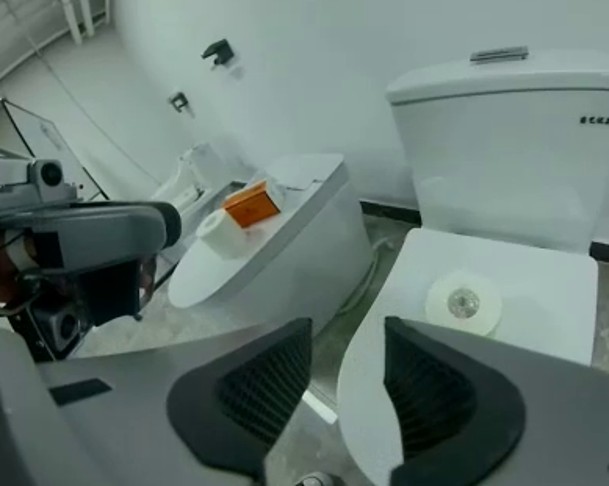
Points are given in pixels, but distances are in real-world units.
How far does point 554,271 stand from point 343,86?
841 millimetres

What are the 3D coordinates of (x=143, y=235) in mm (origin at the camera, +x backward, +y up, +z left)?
(-119, 2, 87)

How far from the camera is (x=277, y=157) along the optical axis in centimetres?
145.0

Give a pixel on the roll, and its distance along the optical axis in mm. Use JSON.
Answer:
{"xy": [465, 303], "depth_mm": 245}

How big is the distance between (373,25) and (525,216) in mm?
656

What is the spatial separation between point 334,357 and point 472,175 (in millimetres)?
773

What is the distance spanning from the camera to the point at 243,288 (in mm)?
636

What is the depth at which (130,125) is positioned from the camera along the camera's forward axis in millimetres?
2386

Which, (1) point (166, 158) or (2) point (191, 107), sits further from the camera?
(1) point (166, 158)

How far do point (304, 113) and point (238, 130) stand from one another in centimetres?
73.5

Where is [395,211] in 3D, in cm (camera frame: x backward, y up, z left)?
(-106.0, 14.2, -43.0)

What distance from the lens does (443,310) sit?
257 mm

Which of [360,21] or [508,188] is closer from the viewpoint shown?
[508,188]

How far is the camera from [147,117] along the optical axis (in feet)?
8.100

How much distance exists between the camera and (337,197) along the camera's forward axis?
0.734 metres

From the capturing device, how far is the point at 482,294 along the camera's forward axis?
23.8cm

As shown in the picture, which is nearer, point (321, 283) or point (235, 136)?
point (321, 283)

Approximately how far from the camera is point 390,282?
1.427 feet
